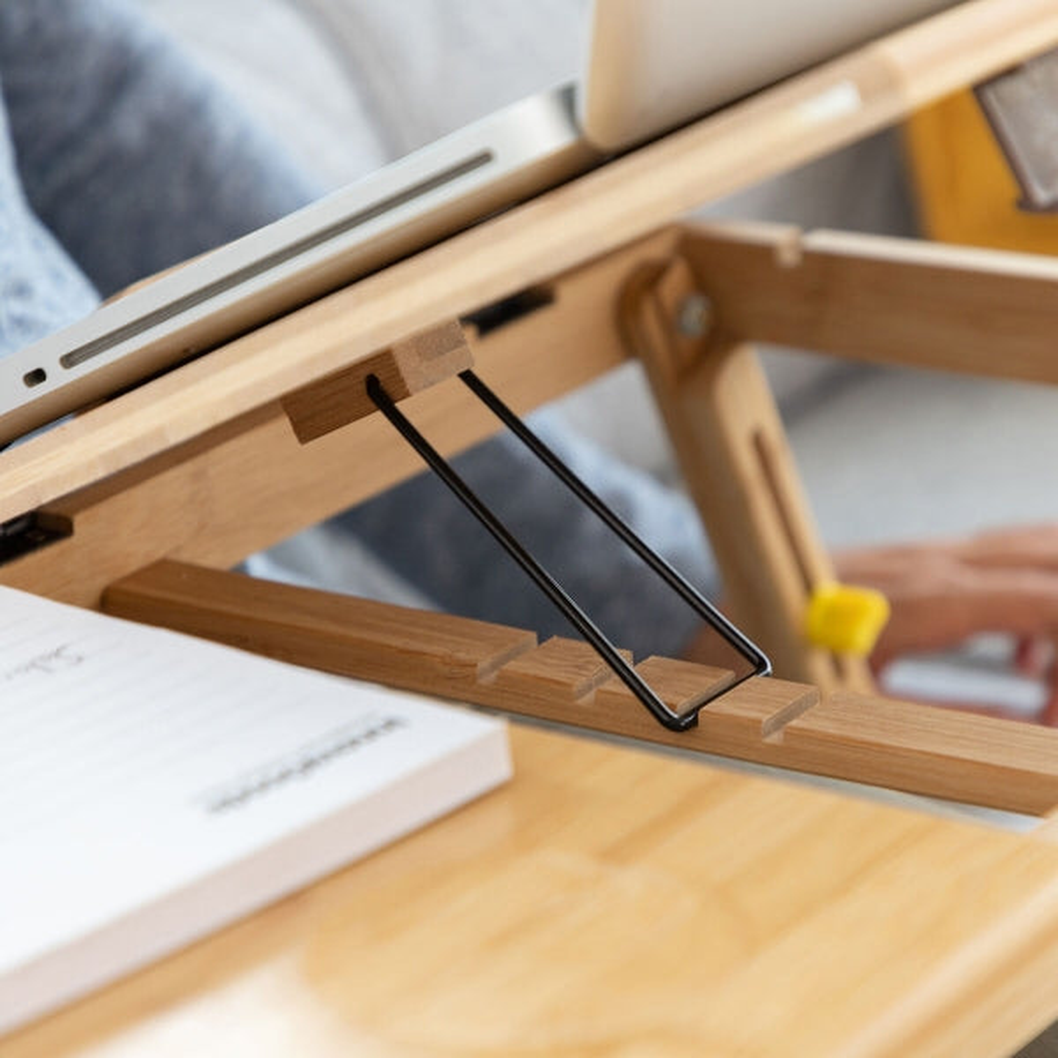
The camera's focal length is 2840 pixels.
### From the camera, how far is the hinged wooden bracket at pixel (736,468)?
approx. 36.1 inches

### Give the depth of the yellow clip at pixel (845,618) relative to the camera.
approx. 36.6 inches

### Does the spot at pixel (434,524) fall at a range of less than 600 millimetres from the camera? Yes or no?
no

